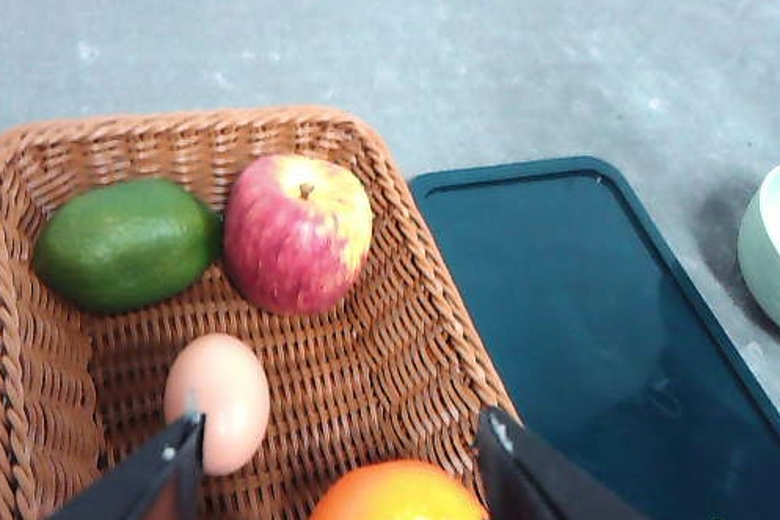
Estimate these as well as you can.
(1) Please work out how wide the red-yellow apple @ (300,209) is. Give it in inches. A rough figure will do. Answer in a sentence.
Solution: The width of the red-yellow apple @ (300,209) is 3 in.
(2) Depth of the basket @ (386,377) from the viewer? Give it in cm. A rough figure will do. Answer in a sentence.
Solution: The basket @ (386,377) is at a depth of 35 cm.
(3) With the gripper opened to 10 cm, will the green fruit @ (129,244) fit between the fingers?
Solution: yes
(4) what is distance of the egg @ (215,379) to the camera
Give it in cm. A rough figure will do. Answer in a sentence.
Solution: The depth of the egg @ (215,379) is 29 cm.
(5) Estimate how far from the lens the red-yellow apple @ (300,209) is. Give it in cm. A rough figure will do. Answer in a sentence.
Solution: The distance between the lens and the red-yellow apple @ (300,209) is 32 cm.
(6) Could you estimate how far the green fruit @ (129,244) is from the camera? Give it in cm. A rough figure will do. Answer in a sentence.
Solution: The z-distance from the camera to the green fruit @ (129,244) is 31 cm.
